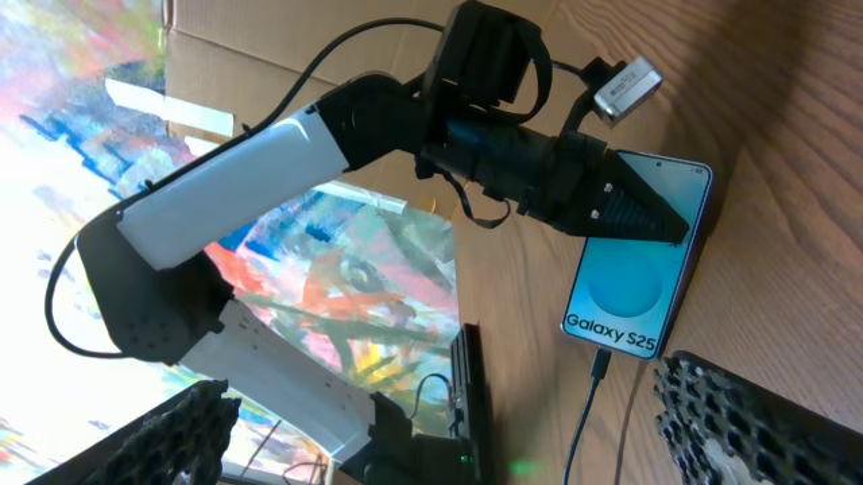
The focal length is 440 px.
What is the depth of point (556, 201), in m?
0.31
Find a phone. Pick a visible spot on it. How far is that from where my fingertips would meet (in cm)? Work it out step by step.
Where the fingertips would meet: at (426, 401), depth ≈ 9.5 cm
Phone: at (634, 275), depth ≈ 31.5 cm
Ahead = object depth − fingertip depth = 31.5 − 9.5 = 22.0 cm
Right of the fingertips ≈ 15.0 cm
Down from the fingertips ≈ -0.9 cm
Straight-line distance = √(ahead² + right² + down²) = √(22.0² + 15.0² + (-0.9)²) = 26.6 cm
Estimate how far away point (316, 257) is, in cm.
108.1
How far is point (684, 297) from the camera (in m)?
0.31
